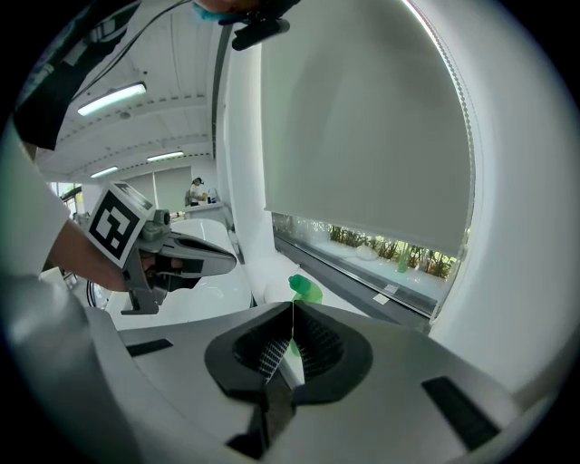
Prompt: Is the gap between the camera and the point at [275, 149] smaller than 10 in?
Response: no

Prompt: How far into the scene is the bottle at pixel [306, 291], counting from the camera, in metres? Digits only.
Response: 0.241

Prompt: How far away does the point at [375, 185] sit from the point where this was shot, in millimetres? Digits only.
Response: 218

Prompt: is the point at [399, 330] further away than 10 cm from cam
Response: no

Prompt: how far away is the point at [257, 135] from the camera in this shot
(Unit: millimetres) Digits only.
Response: 680

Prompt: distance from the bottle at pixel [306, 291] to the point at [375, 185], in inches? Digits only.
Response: 9.1

